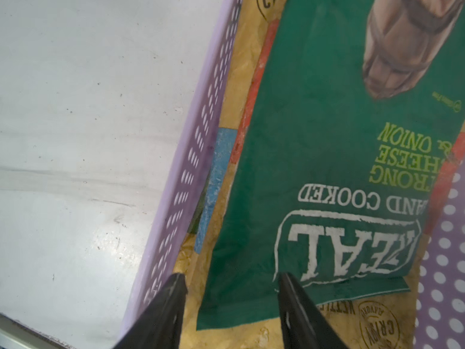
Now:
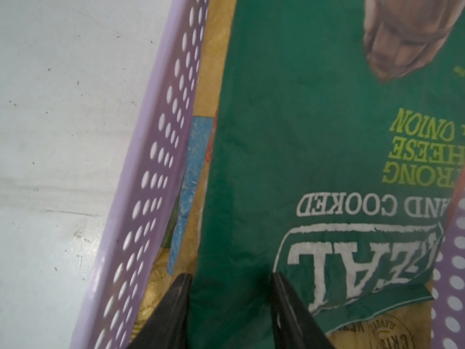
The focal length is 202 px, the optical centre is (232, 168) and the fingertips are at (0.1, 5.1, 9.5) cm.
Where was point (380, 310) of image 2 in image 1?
[365, 294]
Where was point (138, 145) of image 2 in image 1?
[183, 148]
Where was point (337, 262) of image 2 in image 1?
[327, 243]
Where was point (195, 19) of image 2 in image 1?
[224, 52]
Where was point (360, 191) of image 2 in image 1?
[350, 187]
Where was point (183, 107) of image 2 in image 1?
[208, 120]
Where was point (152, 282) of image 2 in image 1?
[179, 261]
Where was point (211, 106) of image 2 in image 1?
[234, 120]
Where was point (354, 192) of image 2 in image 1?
[345, 187]
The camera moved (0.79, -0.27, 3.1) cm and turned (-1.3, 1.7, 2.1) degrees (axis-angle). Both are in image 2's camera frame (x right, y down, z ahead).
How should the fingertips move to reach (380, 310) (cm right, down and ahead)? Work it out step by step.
Match in image 1: (365, 294)
Lens distortion: small
With the camera's turn undone = (365, 294) rotated by (1.3, -1.7, -2.1) degrees = (359, 281)
Disparity in y = 281 - 310 = -29 px
Pixels from centre = 281 - 168 = 113 px
Depth = (focal length × move down - pixels from centre × move ahead) / disparity = (202 × (-0.27) - 113 × 3.1) / (-29) = (-54.54 - 350.3) / (-29) = -404.84 / (-29) = 14.0 cm
Right of the camera ≈ 10.3 cm
Down from the camera ≈ 9.2 cm
From the fingertips = (right, down, depth) - fingertips = (10.3, 9.2, 14.0) - (0.1, 5.1, 9.5) = (10.2, 4.1, 4.5) cm
Between the fingers? no
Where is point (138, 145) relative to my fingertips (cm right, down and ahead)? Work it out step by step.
Match in image 1: (183, 148)
Lens distortion: small
With the camera's turn undone = (183, 148) rotated by (1.3, -1.7, -2.1) degrees = (176, 145)
Disparity in x = 176 - 138 = 38 px
Pixels from centre = 176 - 232 = -56 px
Depth = (focal length × move right - pixels from centre × move ahead) / disparity = (202 × 0.79 - (-56) × 3.1) / 38 = (159.58 - (-173.6)) / 38 = 333.18 / 38 = 8.8 cm
Right of the camera = (x - centre x) × depth / focal length = (138 - 232) × 8.8 / 202 = -4.1 cm
Down from the camera = (y - centre y) × depth / focal length = (145 - 168) × 8.8 / 202 = -1.0 cm
From the fingertips = (right, down, depth) - fingertips = (-4.1, -1.0, 8.8) - (0.1, 5.1, 9.5) = (-4.2, -6.1, -0.7) cm
Between the fingers? no
